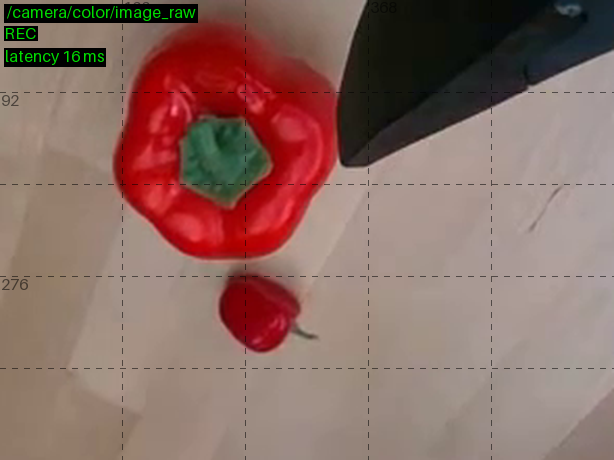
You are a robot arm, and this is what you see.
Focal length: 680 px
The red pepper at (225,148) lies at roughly 21.2 cm from the camera.
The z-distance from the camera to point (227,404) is 35.5 cm.
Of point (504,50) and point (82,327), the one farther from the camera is point (82,327).
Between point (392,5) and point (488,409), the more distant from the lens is point (488,409).
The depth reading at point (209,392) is 35.1 cm.
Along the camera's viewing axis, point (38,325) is 34.3 cm out.
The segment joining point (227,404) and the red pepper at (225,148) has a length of 18.6 cm.
